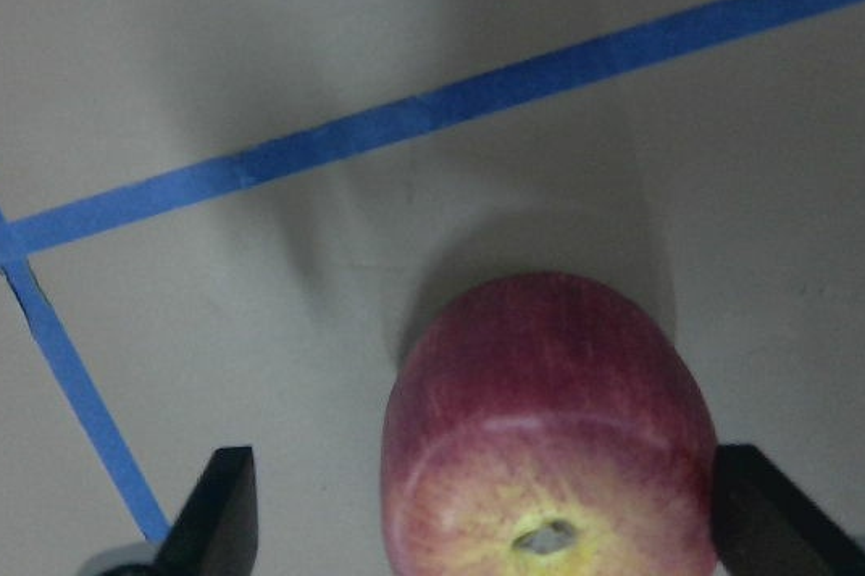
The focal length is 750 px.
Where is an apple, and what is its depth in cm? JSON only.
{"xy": [551, 442], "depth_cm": 14.2}
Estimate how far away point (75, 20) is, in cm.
17.4
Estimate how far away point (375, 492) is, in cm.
21.3
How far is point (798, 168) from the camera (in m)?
0.175
